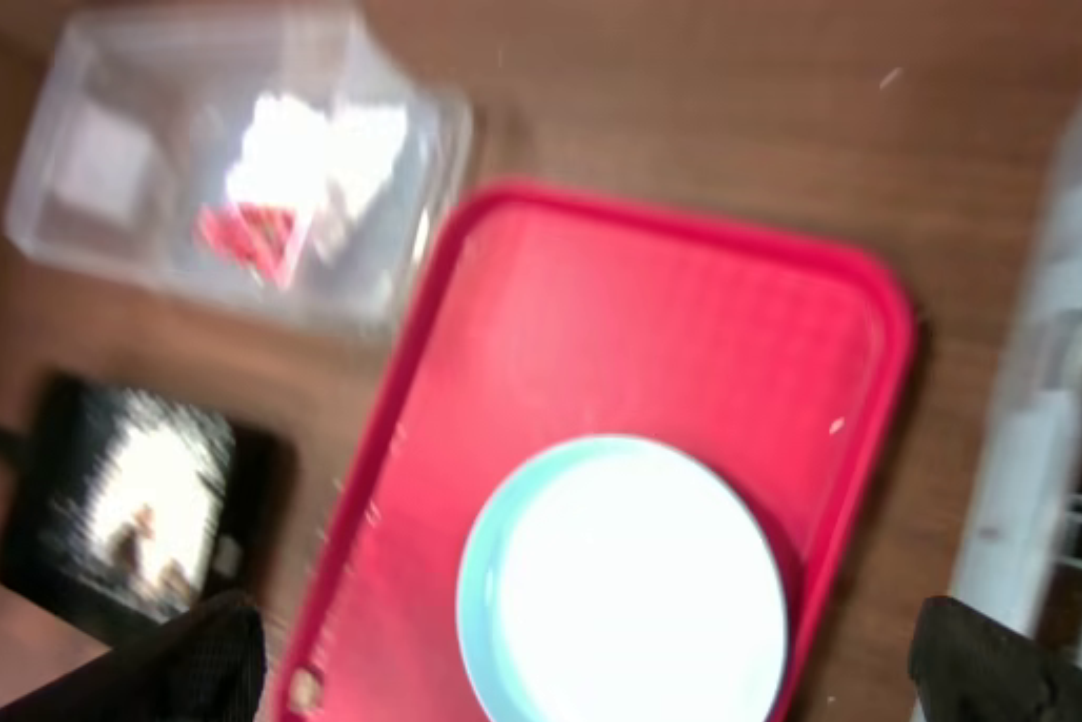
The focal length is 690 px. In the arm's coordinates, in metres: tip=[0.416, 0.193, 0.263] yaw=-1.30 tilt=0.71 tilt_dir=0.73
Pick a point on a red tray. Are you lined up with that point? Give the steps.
Red tray: pixel (693, 333)
Where the gripper would land, going straight down: (784, 545)
Offset right in the picture ≈ -0.045 m
Offset up in the picture ≈ 0.116 m
Picture right, in the arm's axes = (cos(yaw), sin(yaw)) = (cos(-1.30), sin(-1.30)) = (0.267, -0.964)
Picture up, in the arm's axes = (-sin(yaw), cos(yaw)) = (0.964, 0.267)
Move = offset right × picture right + offset up × picture up = -0.045 × (0.267, -0.964) + 0.116 × (0.964, 0.267) = (0.100, 0.074) m
Goal = tip + move = (0.416, 0.193) + (0.100, 0.074) = (0.516, 0.267) m
Length of the move = √(0.100² + 0.074²) = 0.124 m
Lined up (within 0.02 m)? 0.124 ≥ 0.02, so no
